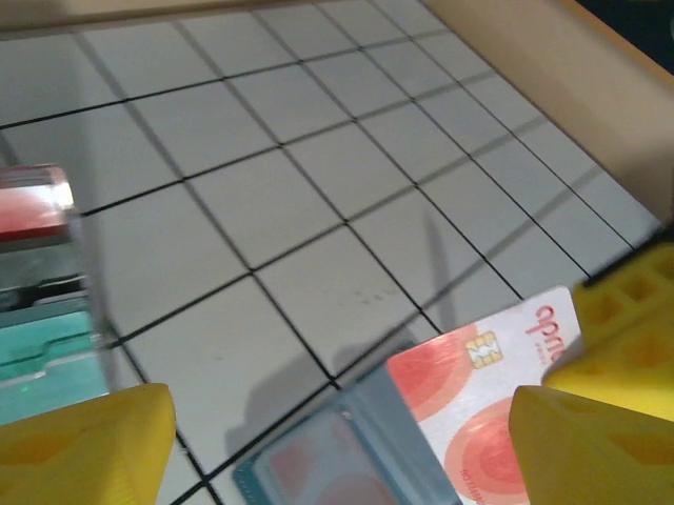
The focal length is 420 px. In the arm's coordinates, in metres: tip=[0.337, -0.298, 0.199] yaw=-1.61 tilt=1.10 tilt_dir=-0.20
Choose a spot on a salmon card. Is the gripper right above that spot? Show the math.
Salmon card: at (457, 379)
Spot straight below the gripper: (238, 489)
Error right in the picture ~ 0.040 m
Error up in the picture ~ 0.015 m
Picture right, in the arm's axes = (cos(yaw), sin(yaw)) = (cos(-1.61), sin(-1.61)) = (-0.039, -0.999)
Picture up, in the arm's axes = (-sin(yaw), cos(yaw)) = (0.999, -0.039)
Move = error right * picture right + error up * picture up = 0.040 * (-0.039, -0.999) + 0.015 * (0.999, -0.039) = (0.013, -0.041) m
Goal = tip + move = (0.337, -0.298) + (0.013, -0.041) = (0.350, -0.339) m
Distance to move = sqrt(0.013**2 + (-0.041)**2) = 0.043 m
Lined up (within 0.02 m)? 0.043 >= 0.02, so no
